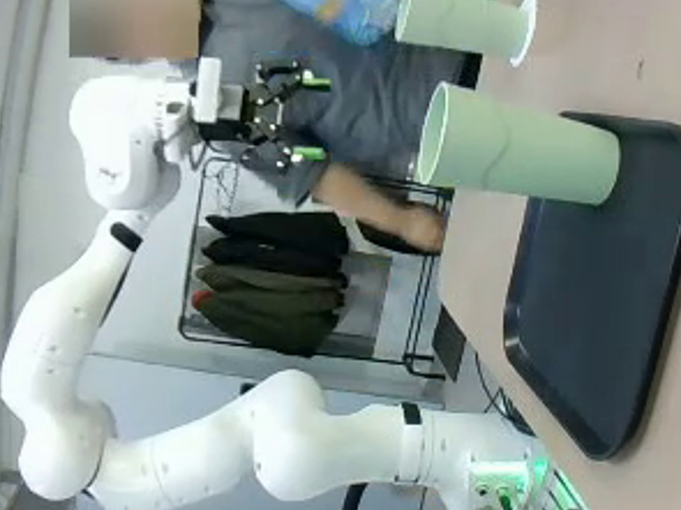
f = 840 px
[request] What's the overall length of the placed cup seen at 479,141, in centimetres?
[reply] I'd guess 16.6 cm.
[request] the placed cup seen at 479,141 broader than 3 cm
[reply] yes
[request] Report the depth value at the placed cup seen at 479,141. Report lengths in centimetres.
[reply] Maybe 64.8 cm.
